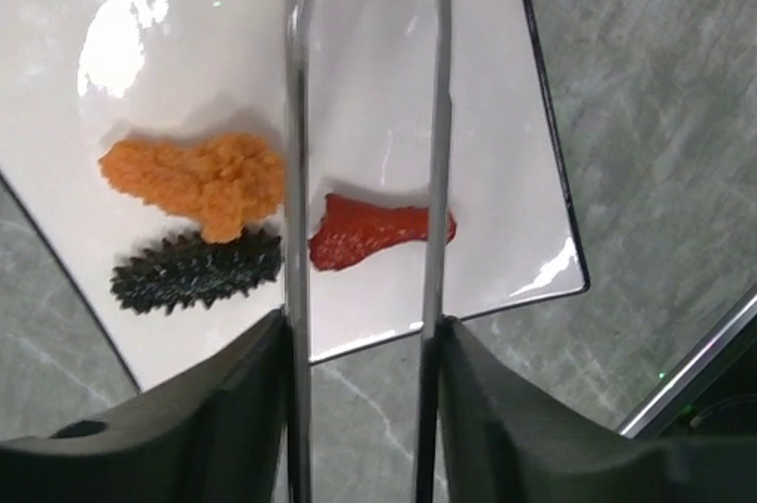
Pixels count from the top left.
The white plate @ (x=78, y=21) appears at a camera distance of 20.7 cm.
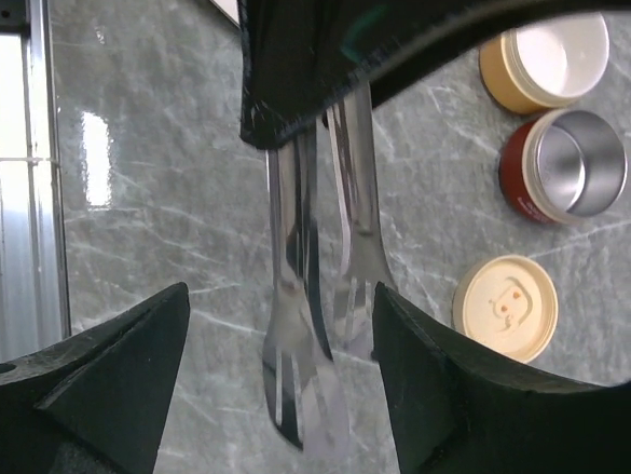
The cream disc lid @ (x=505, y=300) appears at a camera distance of 45.4 cm.
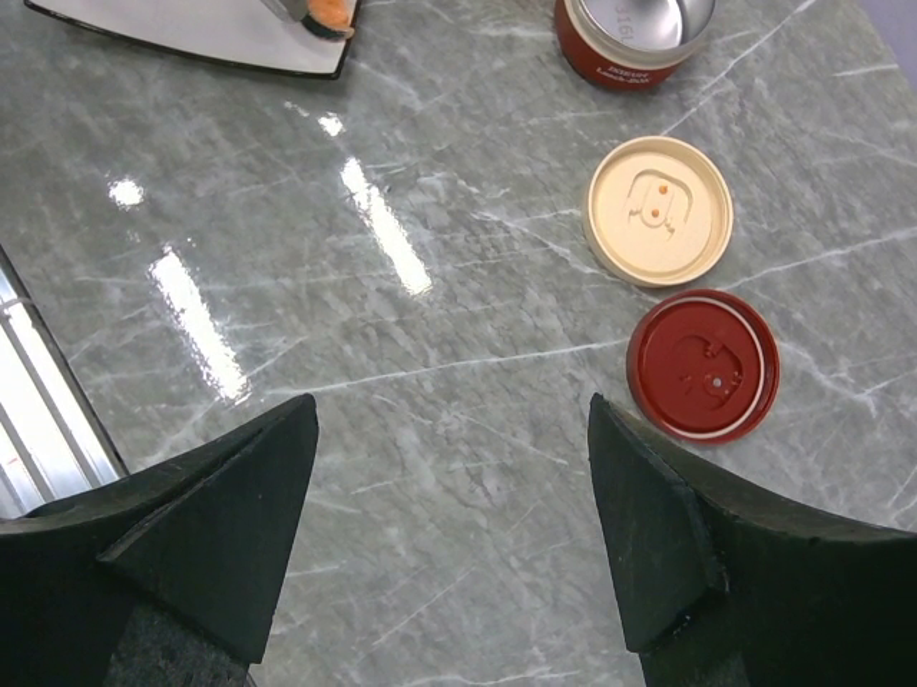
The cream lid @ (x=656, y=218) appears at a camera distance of 44.3 cm.
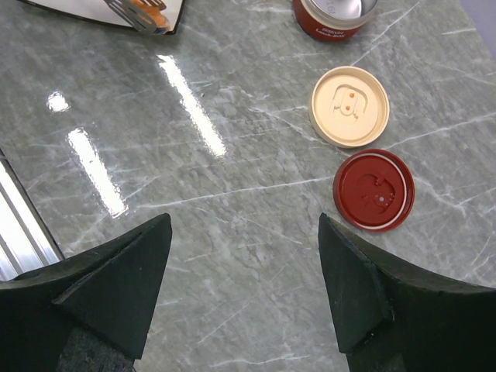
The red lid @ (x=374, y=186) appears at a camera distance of 44.0 cm.
